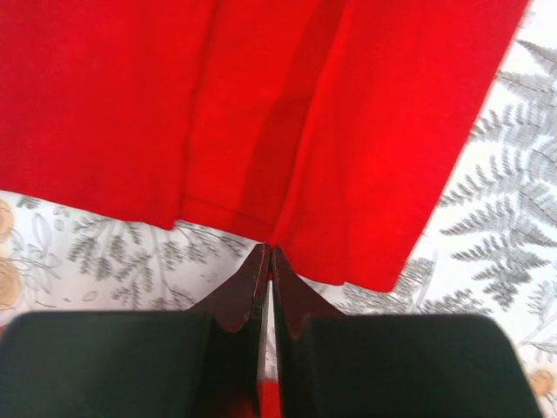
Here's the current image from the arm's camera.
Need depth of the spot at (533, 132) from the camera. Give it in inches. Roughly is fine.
Roughly 8 inches.
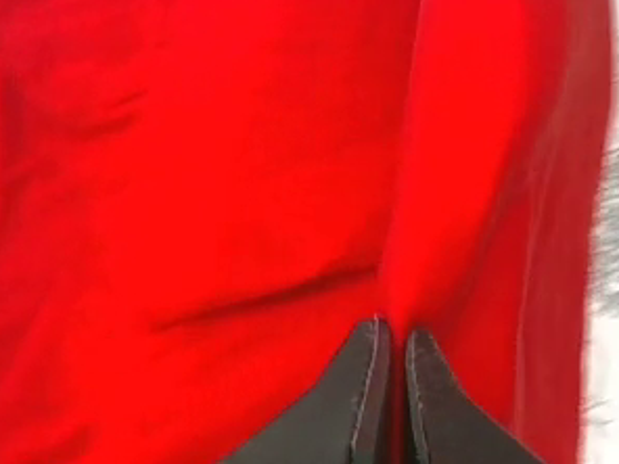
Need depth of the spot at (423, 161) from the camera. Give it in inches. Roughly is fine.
Roughly 6 inches.
